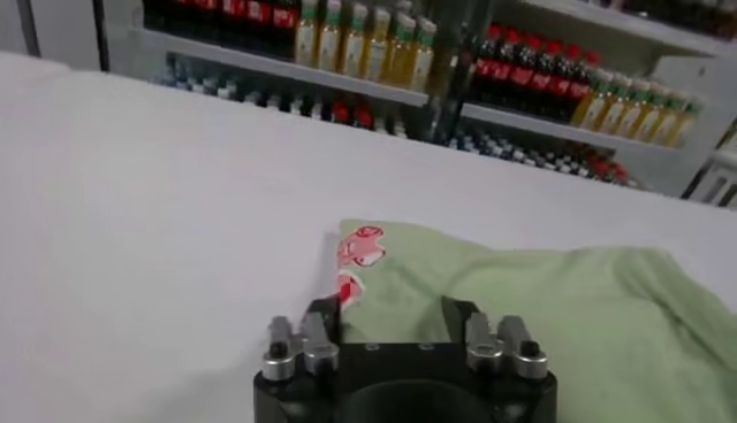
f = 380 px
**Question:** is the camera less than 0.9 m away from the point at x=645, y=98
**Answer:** no

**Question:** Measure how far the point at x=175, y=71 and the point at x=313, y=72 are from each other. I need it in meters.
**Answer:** 0.53 m

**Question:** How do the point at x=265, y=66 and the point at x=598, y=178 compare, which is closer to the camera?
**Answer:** the point at x=265, y=66

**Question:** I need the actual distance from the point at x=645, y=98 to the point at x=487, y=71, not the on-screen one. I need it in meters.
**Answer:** 0.59 m

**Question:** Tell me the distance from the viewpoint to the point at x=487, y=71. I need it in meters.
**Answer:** 1.21 m

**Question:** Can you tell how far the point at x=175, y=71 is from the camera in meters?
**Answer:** 1.29 m

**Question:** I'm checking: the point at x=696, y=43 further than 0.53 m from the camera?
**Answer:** yes

